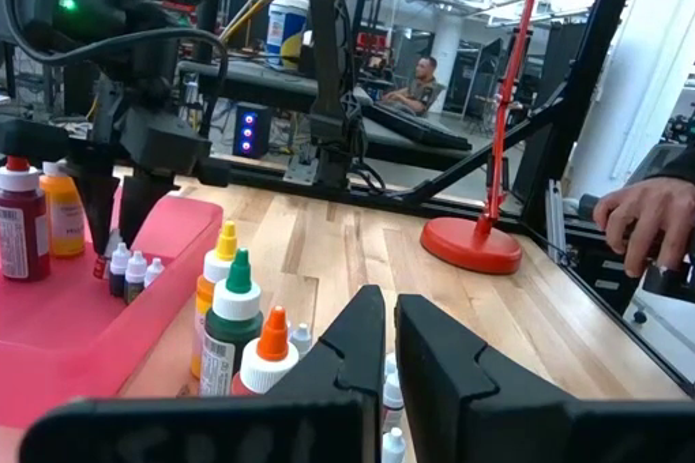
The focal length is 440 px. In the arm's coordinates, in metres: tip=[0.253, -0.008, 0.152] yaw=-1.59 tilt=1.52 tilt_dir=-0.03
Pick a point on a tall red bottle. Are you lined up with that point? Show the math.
Tall red bottle: at (15, 219)
Going straight down, the gripper lands: below the image
Gap right in the image: about -0.281 m
Gap up in the image: about 0.253 m
Image right, in the arm's axes = (cos(yaw), sin(yaw)) = (cos(-1.59), sin(-1.59)) = (-0.019, -1.000)
Image up, in the arm's axes = (-sin(yaw), cos(yaw)) = (1.000, -0.019)
Move = gap right * image right + gap up * image up = -0.281 * (-0.019, -1.000) + 0.253 * (1.000, -0.019) = (0.258, 0.276) m
Goal = tip + move = (0.253, -0.008) + (0.258, 0.276) = (0.511, 0.268) m
Length of the move = sqrt(0.258^2 + 0.276^2) = 0.378 m
Lined up (within 0.02 m)? 0.378 >= 0.02, so no
